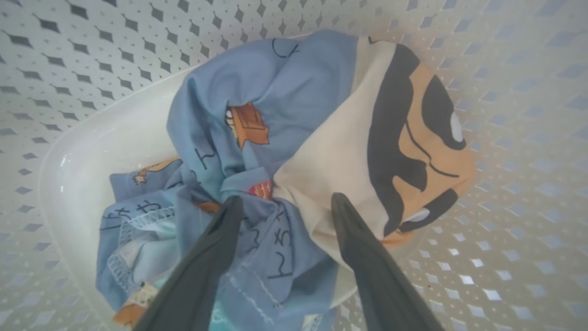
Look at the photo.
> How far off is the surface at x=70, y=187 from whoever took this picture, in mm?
Approx. 126 millimeters.
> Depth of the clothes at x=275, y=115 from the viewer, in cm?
Approx. 10 centimeters.
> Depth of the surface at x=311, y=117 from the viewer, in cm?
Approx. 10 centimeters.
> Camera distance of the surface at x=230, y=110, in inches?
Approx. 4 inches.
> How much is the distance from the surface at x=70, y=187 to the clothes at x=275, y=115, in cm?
Approx. 13 centimeters.
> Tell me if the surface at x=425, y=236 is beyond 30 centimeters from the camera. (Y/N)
N.
